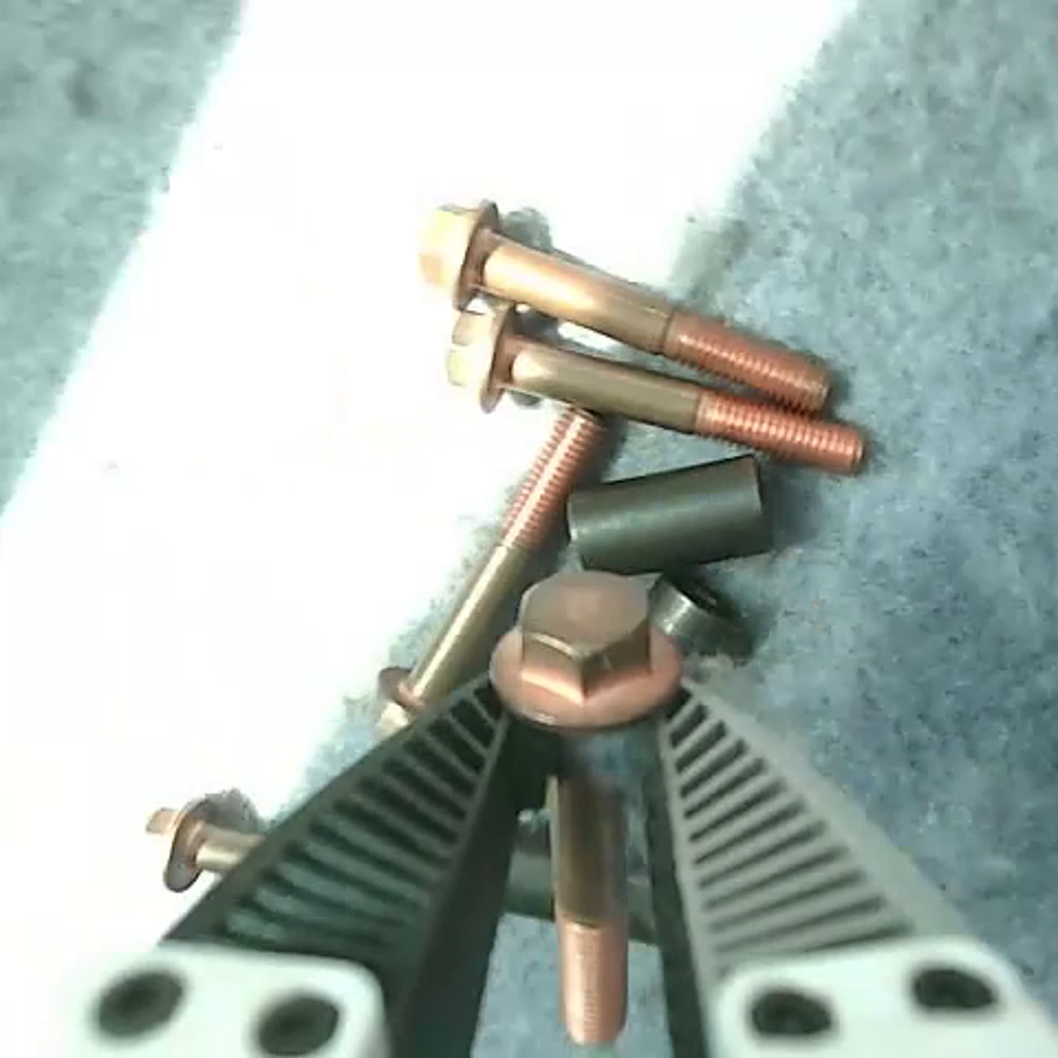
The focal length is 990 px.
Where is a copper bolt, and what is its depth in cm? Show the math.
Location: (571, 450)
Opposite edges: (385, 732), (601, 420)
Apparent size = sqrt((601 - 385)**2 + (732 - 420)**2) = 379 px
True size ~ 7.2 cm
Distance = focal length * true size / apparent size = 990 * 7.2 / 379 = 18.8 cm
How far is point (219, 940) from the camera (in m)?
0.08
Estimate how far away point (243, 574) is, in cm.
20.8
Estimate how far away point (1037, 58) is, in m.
0.16
